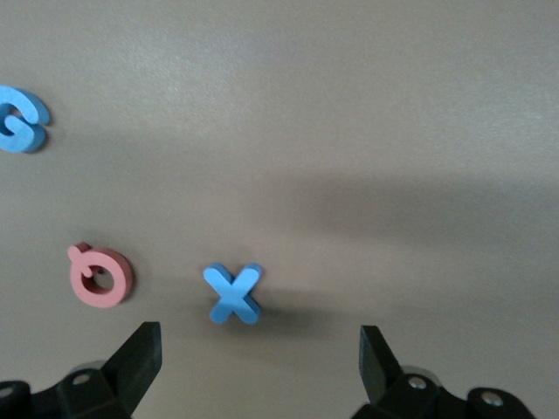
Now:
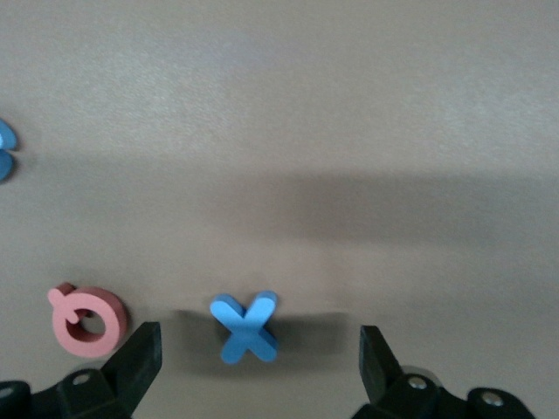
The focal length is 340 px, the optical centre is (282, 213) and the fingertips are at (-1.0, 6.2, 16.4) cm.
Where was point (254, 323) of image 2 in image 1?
[240, 290]
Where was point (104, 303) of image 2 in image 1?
[114, 262]
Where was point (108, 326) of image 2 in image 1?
[117, 282]
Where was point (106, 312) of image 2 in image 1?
[115, 270]
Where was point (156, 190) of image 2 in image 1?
[165, 169]
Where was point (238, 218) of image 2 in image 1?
[233, 199]
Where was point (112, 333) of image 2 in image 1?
[119, 289]
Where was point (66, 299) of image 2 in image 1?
[83, 256]
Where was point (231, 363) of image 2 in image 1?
[218, 323]
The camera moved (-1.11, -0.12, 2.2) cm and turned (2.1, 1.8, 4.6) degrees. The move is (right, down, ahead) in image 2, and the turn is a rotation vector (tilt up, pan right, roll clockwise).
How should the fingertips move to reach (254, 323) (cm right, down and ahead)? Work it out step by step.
Same point in image 1: (240, 290)
Lens distortion: small
Without the rotation = (240, 290) rotated by (-2.1, -1.8, -4.6) degrees = (236, 307)
Parallax in x = 236 − 254 = -18 px
Pixels from centre = 236 − 282 = -46 px
Depth = (focal length × move right − pixels from centre × move ahead) ÷ parallax = (340 × (-1.11) − (-46) × 2.2) ÷ (-18) = (-377.4 − (-101.2)) ÷ (-18) = -276.2 ÷ (-18) = 15.3 cm
Right of the camera = (x − centre x) × depth ÷ focal length = (254 − 282) × 15.3 ÷ 340 = -1.3 cm
Down from the camera = (y − centre y) × depth ÷ focal length = (323 − 213) × 15.3 ÷ 340 = 5.0 cm
Offset = (right, down, depth) − fingertips = (-1.3, 5.0, 15.3) − (-1.0, 6.2, 16.4) = (-0.3, -1.2, -1.1) cm
Between the fingers? maybe
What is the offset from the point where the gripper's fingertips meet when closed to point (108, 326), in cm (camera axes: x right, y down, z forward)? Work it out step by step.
Same point in image 1: (117, 282)
Lens distortion: small
Without the rotation = (117, 282) rotated by (-2.1, -1.8, -4.6) degrees = (109, 310)
Parallax in y = 310 − 326 = -16 px
Pixels from centre = 310 − 213 = 97 px
Depth = (focal length × move down − pixels from centre × move ahead) ÷ parallax = (340 × (-0.12) − 97 × 2.2) ÷ (-16) = (-40.8 − 213.4) ÷ (-16) = -254.2 ÷ (-16) = 15.9 cm
Right of the camera = (x − centre x) × depth ÷ focal length = (108 − 282) × 15.9 ÷ 340 = -8.1 cm
Down from the camera = (y − centre y) × depth ÷ focal length = (326 − 213) × 15.9 ÷ 340 = 5.3 cm
Offset = (right, down, depth) − fingertips = (-8.1, 5.3, 15.9) − (-1.0, 6.2, 16.4) = (-7.1, -0.9, -0.5) cm
Between the fingers? no
